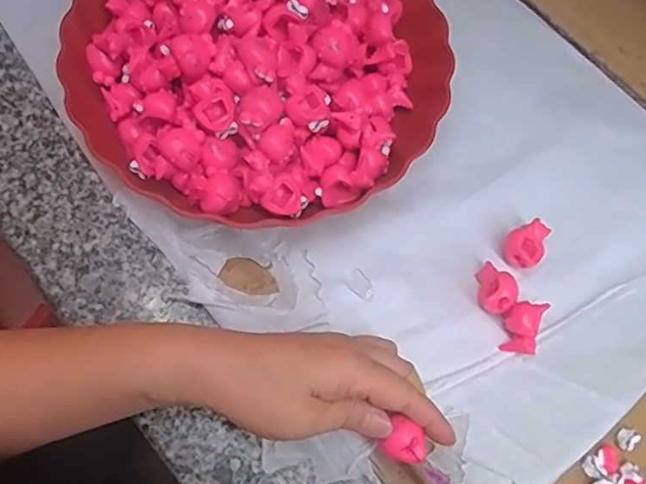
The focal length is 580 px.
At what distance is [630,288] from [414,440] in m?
0.18

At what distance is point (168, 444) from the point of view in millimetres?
330

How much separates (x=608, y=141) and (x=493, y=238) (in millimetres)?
119

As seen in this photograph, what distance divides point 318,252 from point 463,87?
16.7 cm

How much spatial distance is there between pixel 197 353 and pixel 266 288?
0.09m

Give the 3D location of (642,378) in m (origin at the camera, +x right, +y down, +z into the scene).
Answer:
(0.193, 0.083, 0.361)

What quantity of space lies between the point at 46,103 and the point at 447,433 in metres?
0.34

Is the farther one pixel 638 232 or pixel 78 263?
pixel 638 232

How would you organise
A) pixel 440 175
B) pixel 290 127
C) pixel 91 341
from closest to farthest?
pixel 91 341, pixel 290 127, pixel 440 175

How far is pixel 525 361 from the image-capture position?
1.184ft

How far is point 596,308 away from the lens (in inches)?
14.83

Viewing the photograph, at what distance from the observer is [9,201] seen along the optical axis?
0.37 metres

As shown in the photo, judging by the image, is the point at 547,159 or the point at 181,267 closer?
the point at 181,267

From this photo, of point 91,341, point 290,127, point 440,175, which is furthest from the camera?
point 440,175

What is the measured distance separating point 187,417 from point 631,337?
0.28 meters

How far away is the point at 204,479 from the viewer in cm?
32.7

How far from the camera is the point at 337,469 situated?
336 mm

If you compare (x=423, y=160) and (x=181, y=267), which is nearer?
(x=181, y=267)

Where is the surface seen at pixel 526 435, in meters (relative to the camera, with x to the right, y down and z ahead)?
(0.118, 0.114, 0.343)

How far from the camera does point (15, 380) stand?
11.03 inches

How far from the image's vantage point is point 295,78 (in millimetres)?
346

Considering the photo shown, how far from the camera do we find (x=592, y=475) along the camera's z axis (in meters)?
0.34

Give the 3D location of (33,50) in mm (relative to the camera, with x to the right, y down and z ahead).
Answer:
(-207, -136, 405)
